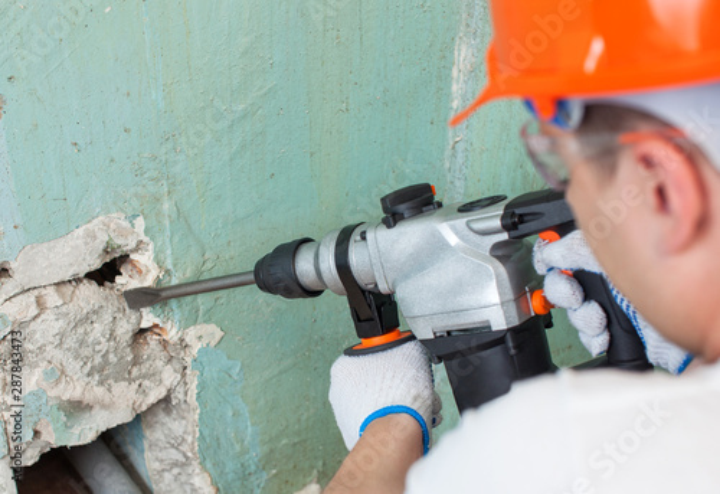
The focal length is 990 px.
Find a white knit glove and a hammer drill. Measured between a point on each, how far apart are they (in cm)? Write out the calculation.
White knit glove: at (592, 310), depth ~ 94.3 cm
Hammer drill: at (441, 284), depth ~ 95.0 cm
Offset in the image plane ~ 14.6 cm
Depth offset = 95.0 - 94.3 = 0.7 cm
Total distance = sqrt(offset in the image plane**2 + depth offset**2) = sqrt(14.6**2 + 0.7**2) = 14.6 cm
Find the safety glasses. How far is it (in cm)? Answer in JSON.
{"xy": [581, 147], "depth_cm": 70.4}
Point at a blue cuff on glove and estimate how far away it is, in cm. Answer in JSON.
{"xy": [401, 411], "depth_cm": 97.5}
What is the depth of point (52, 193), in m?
0.98
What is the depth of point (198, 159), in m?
1.05
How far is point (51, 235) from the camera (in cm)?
99.3
